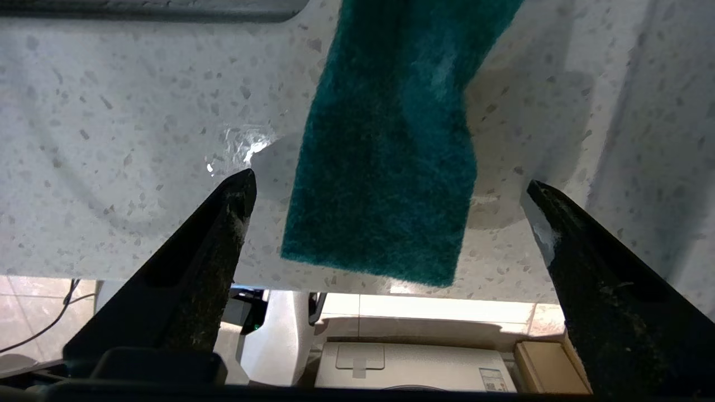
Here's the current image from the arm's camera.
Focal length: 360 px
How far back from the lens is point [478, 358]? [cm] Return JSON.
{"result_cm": 119}
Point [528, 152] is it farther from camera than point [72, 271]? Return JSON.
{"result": false}
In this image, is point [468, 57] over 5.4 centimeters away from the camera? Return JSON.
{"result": true}
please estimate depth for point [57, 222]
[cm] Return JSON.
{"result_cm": 15}
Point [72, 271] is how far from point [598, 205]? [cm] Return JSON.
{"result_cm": 22}
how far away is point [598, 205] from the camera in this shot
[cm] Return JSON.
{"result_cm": 13}
